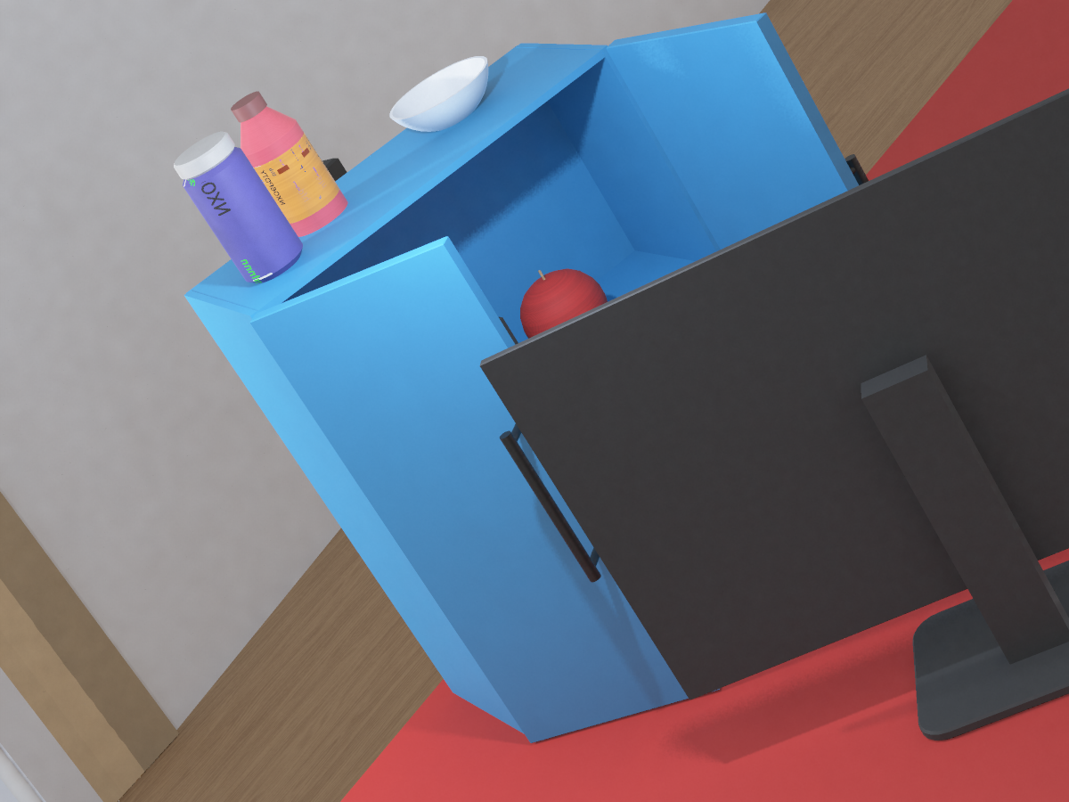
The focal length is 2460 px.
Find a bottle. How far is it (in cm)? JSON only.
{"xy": [288, 166], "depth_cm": 218.2}
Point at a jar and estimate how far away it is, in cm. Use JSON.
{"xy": [239, 208], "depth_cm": 212.2}
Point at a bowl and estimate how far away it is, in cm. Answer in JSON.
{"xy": [444, 96], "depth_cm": 231.1}
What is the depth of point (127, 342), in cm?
505.7
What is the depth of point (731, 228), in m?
2.27
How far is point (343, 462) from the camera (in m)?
2.15
